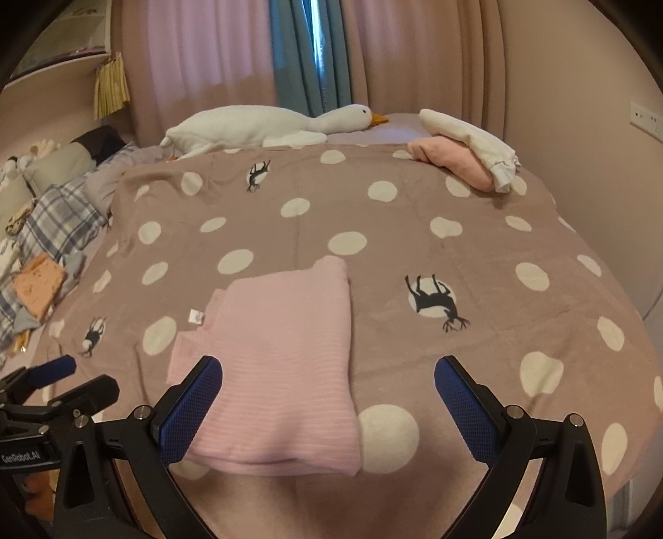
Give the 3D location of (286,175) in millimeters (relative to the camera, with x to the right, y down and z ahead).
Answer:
(-112, -274, 594)

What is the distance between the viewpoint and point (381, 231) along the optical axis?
0.45 meters

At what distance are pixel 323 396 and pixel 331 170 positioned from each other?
1.756 feet

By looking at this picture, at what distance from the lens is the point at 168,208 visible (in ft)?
1.89

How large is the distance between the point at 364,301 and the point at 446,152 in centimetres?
43.9

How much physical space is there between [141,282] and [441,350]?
543mm

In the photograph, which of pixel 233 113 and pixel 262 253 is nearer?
pixel 262 253

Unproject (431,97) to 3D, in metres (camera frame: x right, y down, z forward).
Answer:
(0.529, -0.992, 1.007)

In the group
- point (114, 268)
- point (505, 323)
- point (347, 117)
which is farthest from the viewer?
point (347, 117)

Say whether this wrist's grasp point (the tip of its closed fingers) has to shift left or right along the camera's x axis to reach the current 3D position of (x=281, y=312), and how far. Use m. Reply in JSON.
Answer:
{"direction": "left", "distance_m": 0.060}

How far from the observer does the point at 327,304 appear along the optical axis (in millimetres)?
286

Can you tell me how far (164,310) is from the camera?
1.164 feet

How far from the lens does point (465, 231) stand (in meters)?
0.43

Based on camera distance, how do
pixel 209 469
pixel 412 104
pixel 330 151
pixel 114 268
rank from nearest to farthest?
pixel 209 469, pixel 114 268, pixel 330 151, pixel 412 104

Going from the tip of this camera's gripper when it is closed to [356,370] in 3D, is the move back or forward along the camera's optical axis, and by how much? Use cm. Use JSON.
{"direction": "forward", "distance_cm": 13.1}

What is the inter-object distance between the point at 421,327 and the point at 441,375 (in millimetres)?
197

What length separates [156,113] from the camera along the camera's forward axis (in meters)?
1.06

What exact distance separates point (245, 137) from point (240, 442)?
2.625 ft

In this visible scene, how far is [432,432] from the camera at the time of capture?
7.79 inches

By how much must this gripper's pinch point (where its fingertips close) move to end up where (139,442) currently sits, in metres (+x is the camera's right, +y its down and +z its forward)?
(-0.056, 0.009, -0.082)

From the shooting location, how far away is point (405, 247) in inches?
16.17

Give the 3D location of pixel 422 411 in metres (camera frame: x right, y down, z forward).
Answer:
(0.089, 0.122, 0.215)

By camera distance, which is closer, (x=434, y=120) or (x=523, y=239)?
(x=523, y=239)

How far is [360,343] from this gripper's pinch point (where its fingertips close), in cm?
16.1

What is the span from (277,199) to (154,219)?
0.35m

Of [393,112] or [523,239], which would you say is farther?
[393,112]

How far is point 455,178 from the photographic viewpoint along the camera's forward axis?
0.54 meters
